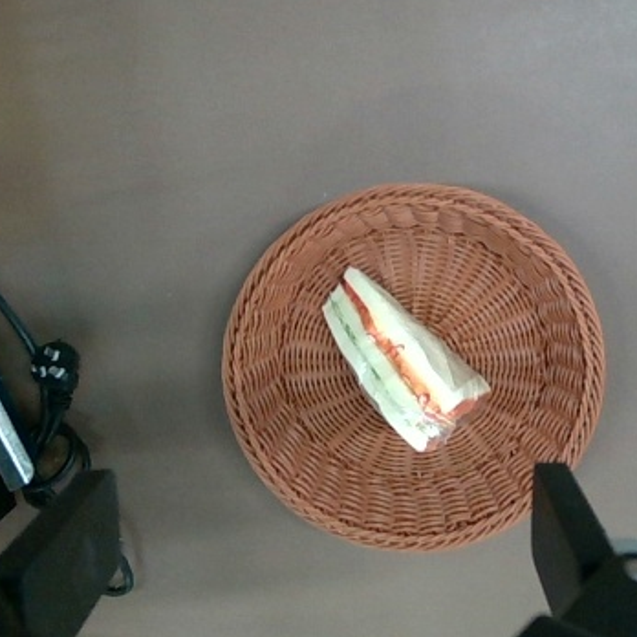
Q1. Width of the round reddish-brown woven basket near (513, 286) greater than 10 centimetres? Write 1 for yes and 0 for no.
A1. 1

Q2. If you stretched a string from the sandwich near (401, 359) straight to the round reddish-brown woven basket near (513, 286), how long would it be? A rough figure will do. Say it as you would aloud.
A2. thirteen centimetres

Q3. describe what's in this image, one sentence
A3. A wrapped sandwich sits in a round woven basket on a plain grey surface, with a black power cable and plug at the left and dark gripper fingers at the bottom corners.

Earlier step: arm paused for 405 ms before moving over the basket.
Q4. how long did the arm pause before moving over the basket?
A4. The arm paused for 405 ms.

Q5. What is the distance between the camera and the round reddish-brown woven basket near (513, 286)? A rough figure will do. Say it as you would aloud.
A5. fifty-eight centimetres

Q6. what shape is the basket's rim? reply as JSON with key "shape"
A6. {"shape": "round"}

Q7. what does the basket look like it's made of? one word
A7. Wicker

